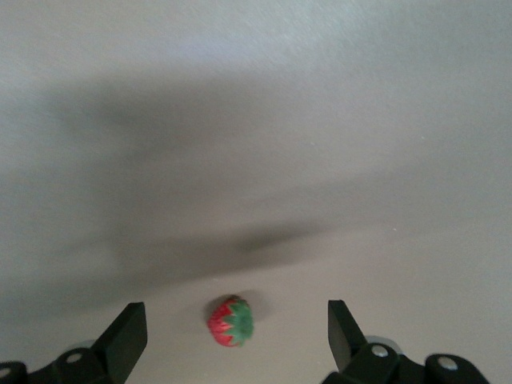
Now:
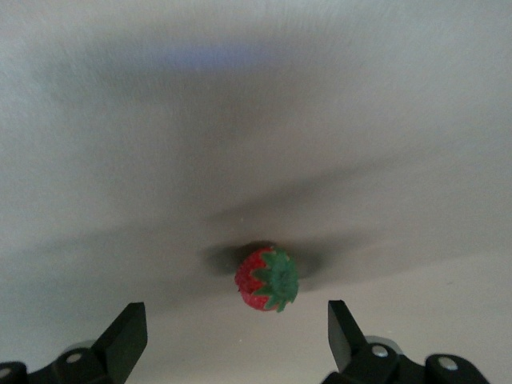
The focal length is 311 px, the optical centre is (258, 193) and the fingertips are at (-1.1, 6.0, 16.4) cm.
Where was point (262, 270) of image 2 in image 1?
[228, 316]
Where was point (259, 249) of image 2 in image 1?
[226, 300]
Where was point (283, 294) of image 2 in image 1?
[243, 334]
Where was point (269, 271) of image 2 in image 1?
[233, 317]
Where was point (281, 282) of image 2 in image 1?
[242, 325]
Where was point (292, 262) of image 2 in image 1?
[249, 310]
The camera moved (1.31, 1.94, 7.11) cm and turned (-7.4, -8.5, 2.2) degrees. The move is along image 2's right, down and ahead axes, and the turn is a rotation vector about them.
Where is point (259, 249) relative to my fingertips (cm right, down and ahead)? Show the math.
Match in image 1: (226, 300)
Lens distortion: small, but the shift is too small to rely on once the turn is undone
Estimated depth: about 16.5 cm
Right of the camera = (x - centre x) * depth / focal length = (259 - 258) * 16.5 / 311 = 0.1 cm
Down from the camera = (y - centre y) * depth / focal length = (249 - 193) * 16.5 / 311 = 3.0 cm
Offset = (right, down, depth) - fingertips = (0.1, 3.0, 16.5) - (-1.1, 6.0, 16.4) = (1.2, -3.0, 0.1) cm
If I closed now, would that point be between the fingertips? no
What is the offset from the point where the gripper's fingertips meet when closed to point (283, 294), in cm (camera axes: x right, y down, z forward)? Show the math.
Match in image 1: (243, 334)
Lens distortion: small
Corrected for the turn = (243, 334) rotated by (7.4, 8.5, -2.2) degrees = (293, 288)
Shift in x = 293 - 283 = 10 px
Pixels from centre = 293 - 258 = 35 px
Depth = (focal length * move right - pixels from centre * move ahead) / shift = (311 * 1.31 - 35 * 7.11) / 10 = (407.41 - 248.85) / 10 = 158.56 / 10 = 15.9 cm
Right of the camera = (x - centre x) * depth / focal length = (283 - 258) * 15.9 / 311 = 1.3 cm
Down from the camera = (y - centre y) * depth / focal length = (294 - 193) * 15.9 / 311 = 5.2 cm
Offset = (right, down, depth) - fingertips = (1.3, 5.2, 15.9) - (-1.1, 6.0, 16.4) = (2.4, -0.8, -0.5) cm
If I closed now, would that point be between the fingertips? maybe
